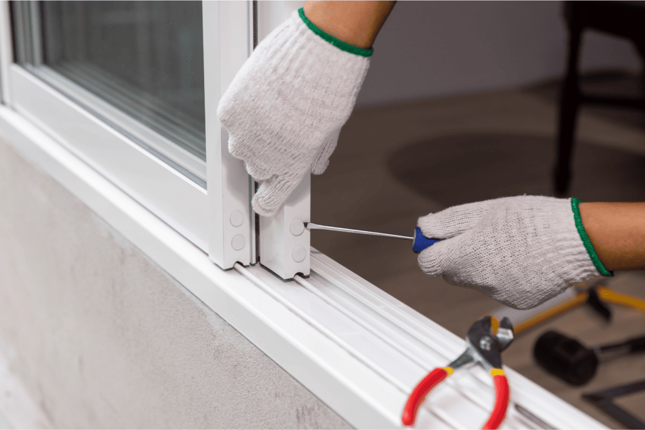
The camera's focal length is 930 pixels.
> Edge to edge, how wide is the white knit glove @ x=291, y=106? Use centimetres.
Maybe 10.1 cm.
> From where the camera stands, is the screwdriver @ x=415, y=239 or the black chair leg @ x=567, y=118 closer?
Looks like the screwdriver.
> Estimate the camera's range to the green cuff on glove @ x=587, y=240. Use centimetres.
Around 83.2 cm.
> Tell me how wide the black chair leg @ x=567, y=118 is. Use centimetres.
Roughly 4.0 cm.
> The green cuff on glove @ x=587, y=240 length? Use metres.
It measures roughly 0.074 m.
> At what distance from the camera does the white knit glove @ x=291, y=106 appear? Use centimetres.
Roughly 80.8 cm.
